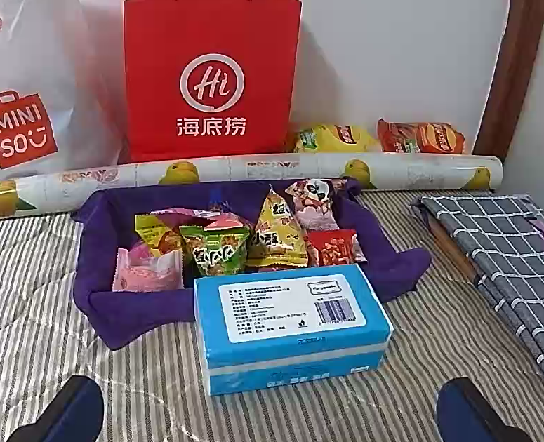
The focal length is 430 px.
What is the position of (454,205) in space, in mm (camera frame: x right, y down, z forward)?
(259, -26, 577)

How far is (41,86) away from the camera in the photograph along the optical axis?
1.511ft

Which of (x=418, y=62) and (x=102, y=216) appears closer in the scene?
(x=102, y=216)

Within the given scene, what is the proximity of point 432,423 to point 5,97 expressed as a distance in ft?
1.949

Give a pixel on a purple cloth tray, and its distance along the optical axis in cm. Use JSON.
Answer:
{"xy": [109, 293], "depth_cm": 37.2}

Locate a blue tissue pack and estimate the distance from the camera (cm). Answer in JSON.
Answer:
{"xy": [288, 328], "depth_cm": 33.2}

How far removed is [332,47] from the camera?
0.677m

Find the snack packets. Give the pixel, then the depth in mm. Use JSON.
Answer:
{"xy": [277, 238], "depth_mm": 451}

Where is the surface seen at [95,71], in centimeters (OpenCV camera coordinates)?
(-23.8, -20.8, 53.1)

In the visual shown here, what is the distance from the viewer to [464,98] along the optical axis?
31.03 inches

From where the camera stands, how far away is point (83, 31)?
0.489 metres

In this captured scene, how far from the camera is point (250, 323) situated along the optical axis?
0.334 meters

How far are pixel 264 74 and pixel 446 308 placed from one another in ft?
1.228

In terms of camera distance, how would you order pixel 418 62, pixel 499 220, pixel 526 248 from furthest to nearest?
pixel 418 62 → pixel 499 220 → pixel 526 248

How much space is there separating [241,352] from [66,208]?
350 millimetres

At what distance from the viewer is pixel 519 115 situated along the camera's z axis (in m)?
0.762

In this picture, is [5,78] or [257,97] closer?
[5,78]

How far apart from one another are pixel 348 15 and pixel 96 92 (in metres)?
0.412

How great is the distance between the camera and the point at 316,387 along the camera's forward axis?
35.4cm

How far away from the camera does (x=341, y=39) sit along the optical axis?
67.2cm
